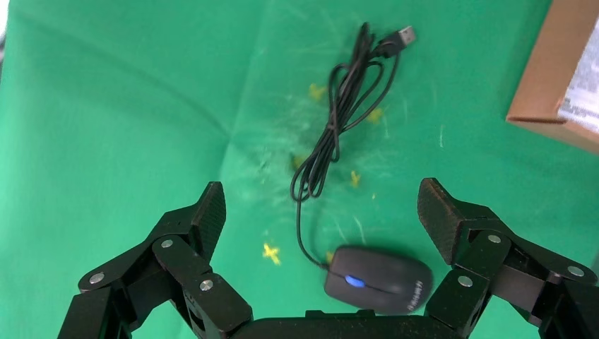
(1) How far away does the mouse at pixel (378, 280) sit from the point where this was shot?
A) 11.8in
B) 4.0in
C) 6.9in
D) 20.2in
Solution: A)
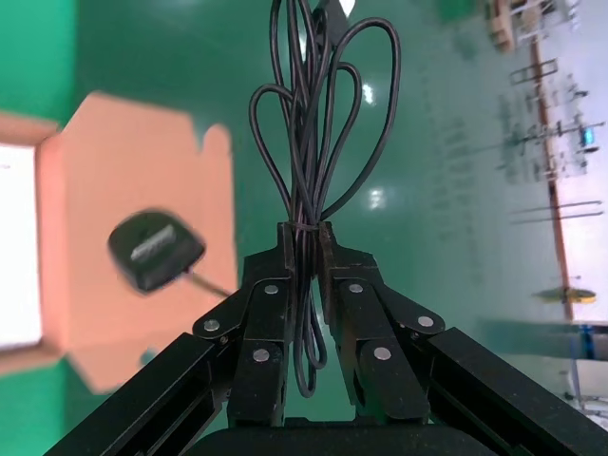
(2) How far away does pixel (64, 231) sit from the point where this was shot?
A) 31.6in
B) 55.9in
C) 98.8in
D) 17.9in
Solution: D)
